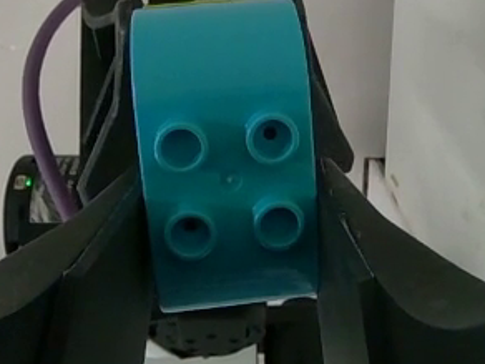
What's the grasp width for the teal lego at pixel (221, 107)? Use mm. 31 millimetres.
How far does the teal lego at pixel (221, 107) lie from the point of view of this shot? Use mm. 117 millimetres.
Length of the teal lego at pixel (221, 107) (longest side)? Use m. 0.057 metres.
